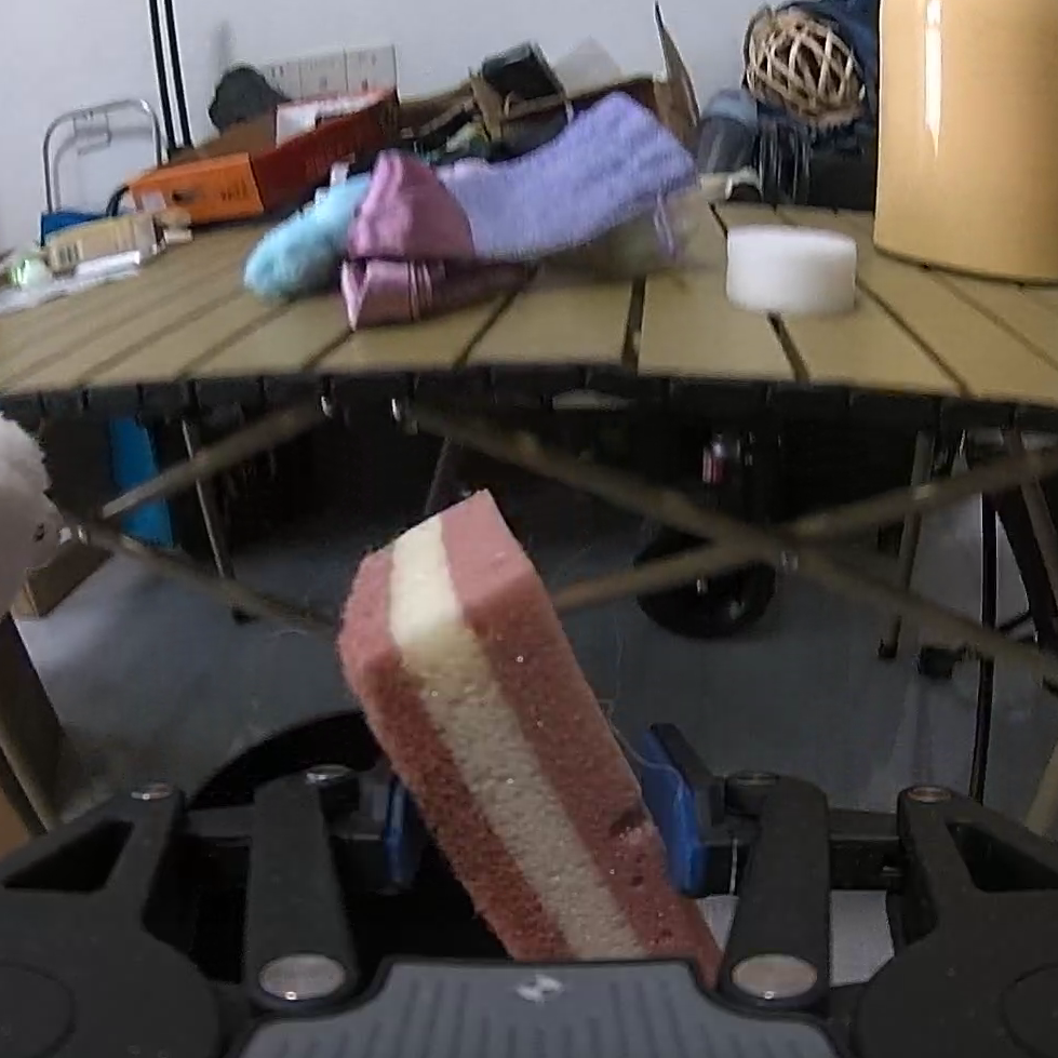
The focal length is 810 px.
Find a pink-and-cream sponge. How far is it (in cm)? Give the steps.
Pixel: (498, 724)
Endpoints: (425, 818), (609, 728)
Size in pixels = sqrt((609 - 425)^2 + (818 - 728)^2) = 205 px
Real size: about 2.8 cm
Depth = focal length * real size / size in pixels = 810 * 2.8 / 205 = 11.1 cm
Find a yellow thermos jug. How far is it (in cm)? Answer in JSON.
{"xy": [979, 65], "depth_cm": 36.9}
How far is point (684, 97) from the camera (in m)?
0.91
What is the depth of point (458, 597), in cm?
10.2
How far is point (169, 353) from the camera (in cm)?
33.3
